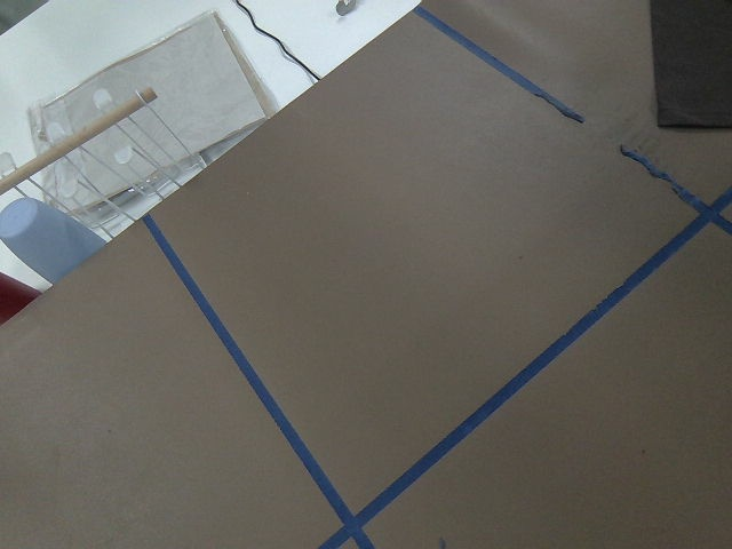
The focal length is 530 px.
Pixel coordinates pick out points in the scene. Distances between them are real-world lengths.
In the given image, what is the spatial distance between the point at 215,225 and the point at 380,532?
13.59 inches

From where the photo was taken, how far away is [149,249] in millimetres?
577

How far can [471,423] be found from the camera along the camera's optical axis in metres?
0.435

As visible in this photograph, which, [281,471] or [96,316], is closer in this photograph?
[281,471]

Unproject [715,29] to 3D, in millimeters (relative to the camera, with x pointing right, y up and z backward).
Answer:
(353, 251, -533)

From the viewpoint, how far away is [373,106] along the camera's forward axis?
590 millimetres

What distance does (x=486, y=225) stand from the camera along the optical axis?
50.3 centimetres

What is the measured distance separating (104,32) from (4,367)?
0.631m

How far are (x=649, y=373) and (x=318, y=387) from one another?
0.273m

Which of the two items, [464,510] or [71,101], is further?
[71,101]

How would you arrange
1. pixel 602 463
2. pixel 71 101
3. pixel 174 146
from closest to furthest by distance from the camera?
pixel 602 463 < pixel 174 146 < pixel 71 101

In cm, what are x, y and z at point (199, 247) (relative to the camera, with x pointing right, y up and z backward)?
(-17.7, 3.2, -56.5)

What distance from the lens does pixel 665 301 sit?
44.0 cm

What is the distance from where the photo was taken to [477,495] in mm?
413

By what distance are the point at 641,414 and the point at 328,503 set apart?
10.09 inches

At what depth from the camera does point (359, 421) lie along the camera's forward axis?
1.497ft

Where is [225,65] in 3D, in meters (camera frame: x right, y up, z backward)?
(-0.213, 0.322, -0.807)

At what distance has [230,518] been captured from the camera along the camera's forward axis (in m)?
0.447

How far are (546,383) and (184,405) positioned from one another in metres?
0.324

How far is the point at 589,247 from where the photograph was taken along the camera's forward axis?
0.472 meters

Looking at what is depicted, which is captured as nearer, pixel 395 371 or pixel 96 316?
pixel 395 371

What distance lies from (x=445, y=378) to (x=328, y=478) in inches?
5.06

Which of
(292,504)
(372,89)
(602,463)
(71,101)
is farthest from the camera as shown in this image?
(71,101)
